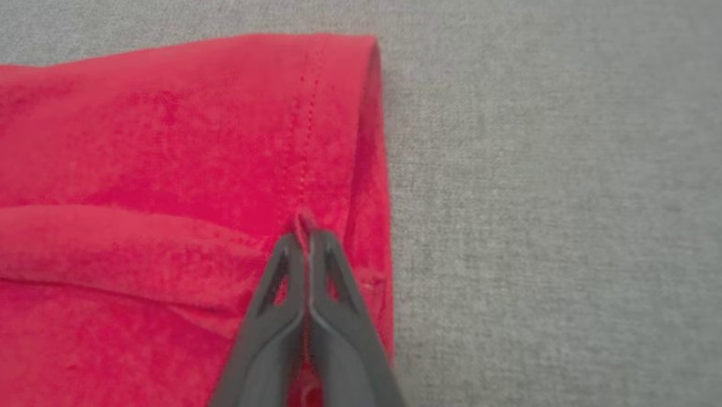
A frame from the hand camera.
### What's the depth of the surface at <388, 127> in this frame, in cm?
~12.9 cm

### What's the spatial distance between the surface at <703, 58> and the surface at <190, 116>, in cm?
~14.2 cm

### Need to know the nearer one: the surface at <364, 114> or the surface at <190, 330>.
the surface at <190, 330>

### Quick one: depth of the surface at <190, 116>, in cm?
~11.6 cm

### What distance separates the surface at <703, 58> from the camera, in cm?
~13.6 cm

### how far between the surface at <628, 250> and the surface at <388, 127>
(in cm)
~6.4 cm

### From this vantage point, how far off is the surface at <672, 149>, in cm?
~12.1 cm

